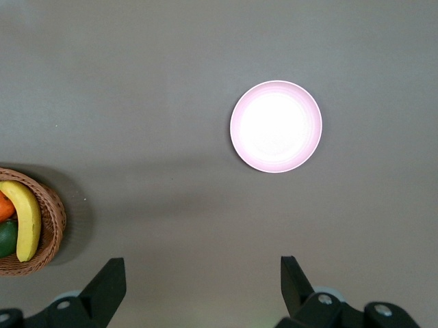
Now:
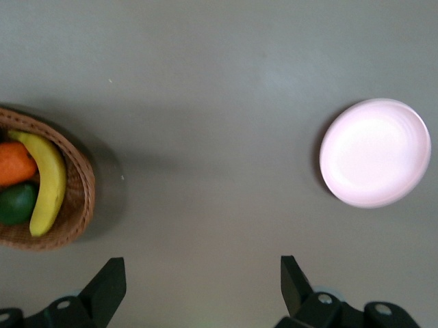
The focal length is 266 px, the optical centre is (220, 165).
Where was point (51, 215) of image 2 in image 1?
[32, 241]
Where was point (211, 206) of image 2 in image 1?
[160, 204]
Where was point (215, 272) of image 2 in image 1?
[182, 262]
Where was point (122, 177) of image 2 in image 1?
[84, 198]
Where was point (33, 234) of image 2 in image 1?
[21, 260]
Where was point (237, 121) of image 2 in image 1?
[160, 130]
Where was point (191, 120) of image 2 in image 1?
[124, 139]
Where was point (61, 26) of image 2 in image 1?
[11, 95]
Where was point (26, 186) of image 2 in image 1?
[8, 222]
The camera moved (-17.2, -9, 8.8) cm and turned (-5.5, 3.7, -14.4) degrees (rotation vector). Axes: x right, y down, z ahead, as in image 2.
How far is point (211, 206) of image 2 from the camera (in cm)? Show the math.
Same point in image 1: (160, 204)
Lens distortion: small
Without the rotation = (160, 204) rotated by (5.5, -3.7, 14.4) degrees = (138, 160)
Parallax in x = 138 - 211 = -73 px
Pixels from centre = 138 - 220 = -82 px
Depth = (focal length * move right - pixels from centre * move ahead) / parallax = (266 * (-17.2) - (-82) * 8.8) / (-73) = (-4575.2 - (-721.6)) / (-73) = -3853.6 / (-73) = 52.8 cm
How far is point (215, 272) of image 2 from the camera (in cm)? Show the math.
Same point in image 1: (182, 262)
Lens distortion: small
Without the rotation = (182, 262) rotated by (5.5, -3.7, 14.4) degrees = (146, 221)
Parallax in x = 146 - 215 = -69 px
Pixels from centre = 146 - 220 = -74 px
Depth = (focal length * move right - pixels from centre * move ahead) / parallax = (266 * (-17.2) - (-74) * 8.8) / (-69) = (-4575.2 - (-651.2)) / (-69) = -3924 / (-69) = 56.9 cm
